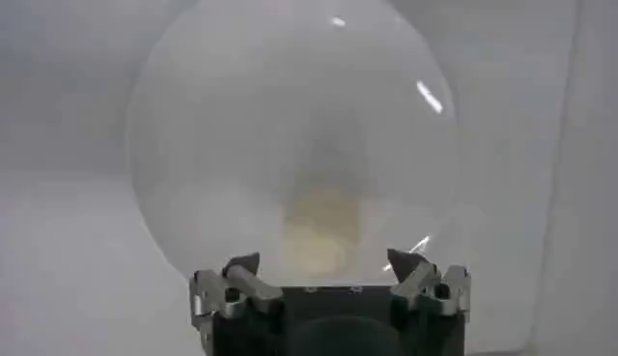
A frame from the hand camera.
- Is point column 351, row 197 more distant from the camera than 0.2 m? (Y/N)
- Y
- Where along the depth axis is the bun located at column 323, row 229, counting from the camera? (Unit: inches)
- around 12.2 in
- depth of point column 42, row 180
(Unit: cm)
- around 26.0 cm
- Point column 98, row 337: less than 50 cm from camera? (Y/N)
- Y
